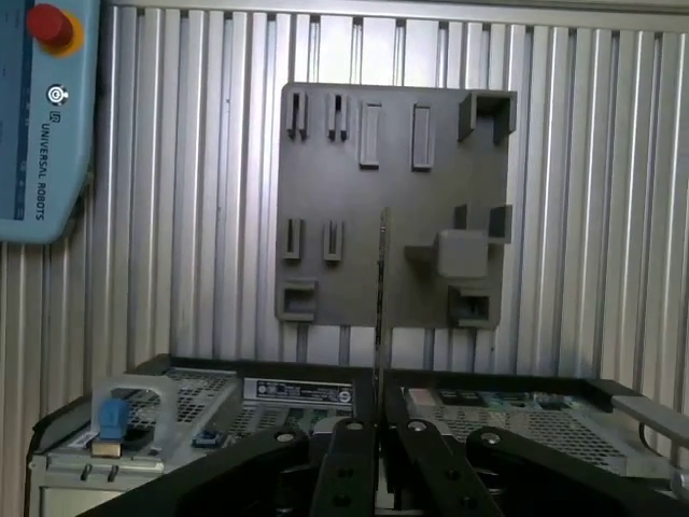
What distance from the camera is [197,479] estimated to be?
0.267 ft

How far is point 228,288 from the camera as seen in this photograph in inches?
15.34

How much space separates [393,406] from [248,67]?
1.176 ft

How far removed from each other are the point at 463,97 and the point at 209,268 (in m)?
0.279

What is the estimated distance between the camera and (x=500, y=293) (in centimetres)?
38.8

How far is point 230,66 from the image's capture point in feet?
1.267

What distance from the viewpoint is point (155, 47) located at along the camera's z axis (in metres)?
0.383

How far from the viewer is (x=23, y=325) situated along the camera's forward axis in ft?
1.272

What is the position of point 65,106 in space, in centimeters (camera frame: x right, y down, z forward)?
(-23.0, -13.0, 34.6)

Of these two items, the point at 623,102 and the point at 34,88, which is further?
the point at 623,102

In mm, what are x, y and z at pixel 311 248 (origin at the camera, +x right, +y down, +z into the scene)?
(-29, -14, 383)

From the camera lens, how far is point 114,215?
38.6 cm

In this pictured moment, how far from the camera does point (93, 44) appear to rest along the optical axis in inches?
13.70

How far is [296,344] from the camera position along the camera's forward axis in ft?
1.292

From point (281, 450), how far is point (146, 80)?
15.54 inches

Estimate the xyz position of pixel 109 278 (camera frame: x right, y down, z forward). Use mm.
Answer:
(-216, 14, 387)

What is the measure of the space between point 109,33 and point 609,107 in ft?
1.537

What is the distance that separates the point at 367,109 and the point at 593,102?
0.214 meters

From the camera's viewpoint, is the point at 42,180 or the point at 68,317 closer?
the point at 42,180

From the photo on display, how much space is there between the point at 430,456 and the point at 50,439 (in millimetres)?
233
